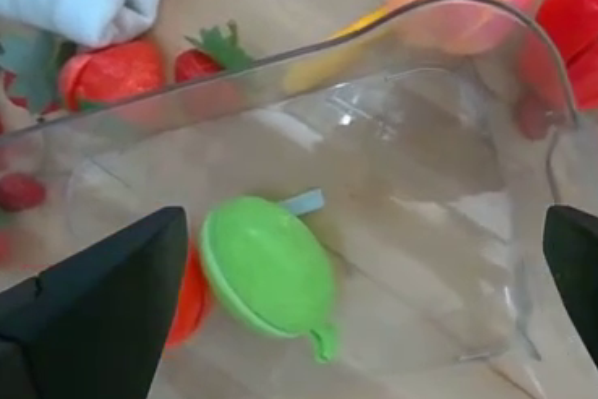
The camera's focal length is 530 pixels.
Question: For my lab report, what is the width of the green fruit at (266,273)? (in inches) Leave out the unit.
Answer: 1.9

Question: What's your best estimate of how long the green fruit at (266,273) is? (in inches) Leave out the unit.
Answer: 2.7

